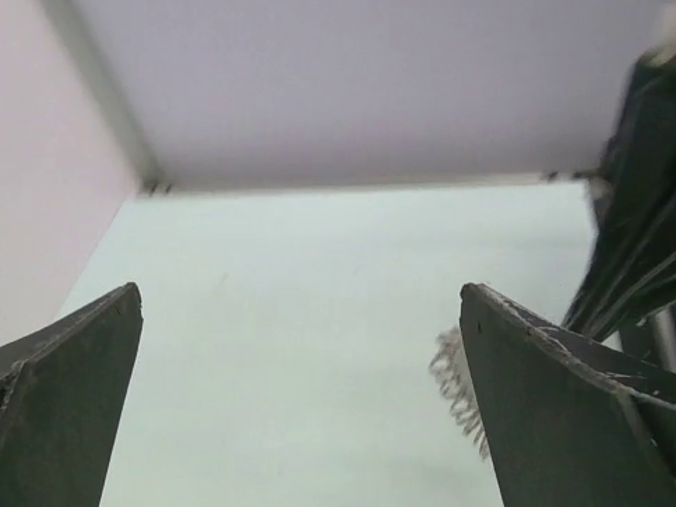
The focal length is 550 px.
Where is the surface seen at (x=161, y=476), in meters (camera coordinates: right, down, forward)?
(-0.183, 0.231, 0.560)

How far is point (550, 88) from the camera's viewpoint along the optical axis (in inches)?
28.30

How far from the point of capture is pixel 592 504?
3.42 inches

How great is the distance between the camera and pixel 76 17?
0.744 m

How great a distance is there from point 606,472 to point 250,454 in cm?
52.3

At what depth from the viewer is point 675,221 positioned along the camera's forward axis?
0.715 ft

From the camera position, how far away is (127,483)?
0.561m

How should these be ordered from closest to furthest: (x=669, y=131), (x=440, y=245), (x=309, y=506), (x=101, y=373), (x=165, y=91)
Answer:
(x=101, y=373)
(x=669, y=131)
(x=309, y=506)
(x=440, y=245)
(x=165, y=91)

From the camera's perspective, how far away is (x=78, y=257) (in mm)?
791

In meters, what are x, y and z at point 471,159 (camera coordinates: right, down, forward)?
(0.198, -0.140, 0.821)

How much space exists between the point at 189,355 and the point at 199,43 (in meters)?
0.430

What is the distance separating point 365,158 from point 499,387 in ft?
2.450

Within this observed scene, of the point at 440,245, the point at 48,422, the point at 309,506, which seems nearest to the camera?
the point at 48,422

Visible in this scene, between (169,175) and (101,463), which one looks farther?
(169,175)

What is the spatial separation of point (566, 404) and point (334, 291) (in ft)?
1.943

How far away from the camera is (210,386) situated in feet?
2.041

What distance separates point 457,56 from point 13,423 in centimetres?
71.4

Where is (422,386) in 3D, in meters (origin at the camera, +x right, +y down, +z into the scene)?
(0.087, 0.137, 0.576)

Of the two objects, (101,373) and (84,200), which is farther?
(84,200)

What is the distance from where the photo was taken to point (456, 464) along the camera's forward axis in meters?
0.516

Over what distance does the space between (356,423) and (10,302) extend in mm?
464

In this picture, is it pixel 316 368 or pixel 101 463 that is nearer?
pixel 101 463

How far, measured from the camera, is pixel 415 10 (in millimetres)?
669
